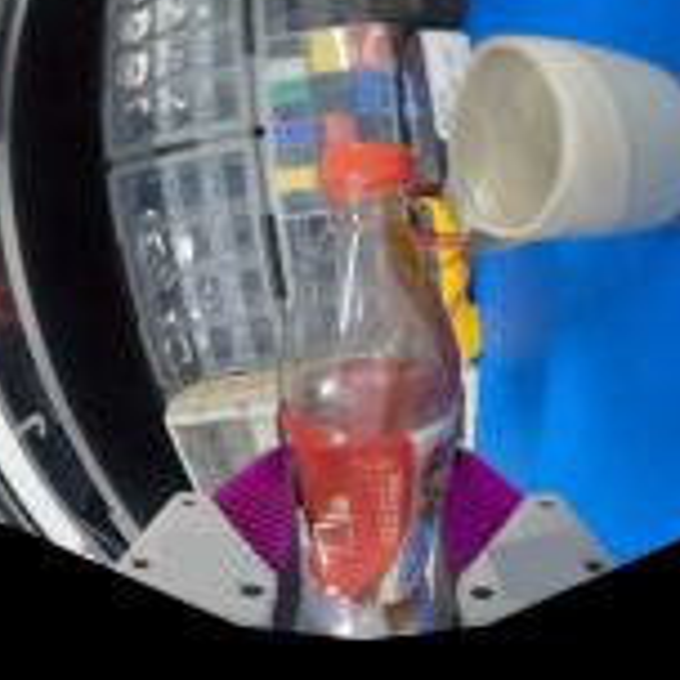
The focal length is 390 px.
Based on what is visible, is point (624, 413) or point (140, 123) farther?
point (140, 123)

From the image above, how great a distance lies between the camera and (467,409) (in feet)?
1.401

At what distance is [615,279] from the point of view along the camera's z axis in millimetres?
181

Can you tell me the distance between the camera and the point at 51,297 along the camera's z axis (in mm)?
303

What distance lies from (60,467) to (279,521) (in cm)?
62.0

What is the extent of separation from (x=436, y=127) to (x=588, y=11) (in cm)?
16.0

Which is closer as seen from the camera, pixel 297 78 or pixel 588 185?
pixel 588 185

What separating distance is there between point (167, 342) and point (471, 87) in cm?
41.6

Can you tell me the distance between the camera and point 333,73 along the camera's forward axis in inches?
11.82

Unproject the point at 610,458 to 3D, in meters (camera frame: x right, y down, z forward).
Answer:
(0.177, 0.088, 0.206)

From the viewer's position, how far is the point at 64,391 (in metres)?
0.309

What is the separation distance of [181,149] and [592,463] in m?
0.470

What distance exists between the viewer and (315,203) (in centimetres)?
35.6

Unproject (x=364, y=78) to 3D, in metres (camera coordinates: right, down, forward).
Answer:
(0.020, -0.237, 0.299)

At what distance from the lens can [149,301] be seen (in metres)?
0.411

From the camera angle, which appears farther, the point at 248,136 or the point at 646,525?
the point at 248,136

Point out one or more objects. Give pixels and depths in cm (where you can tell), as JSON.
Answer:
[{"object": "beige cup", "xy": [579, 140], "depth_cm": 7.9}, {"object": "clear plastic rack", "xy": [199, 167]}, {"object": "clear plastic bottle", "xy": [364, 369]}]

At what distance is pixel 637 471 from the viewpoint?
0.179 m
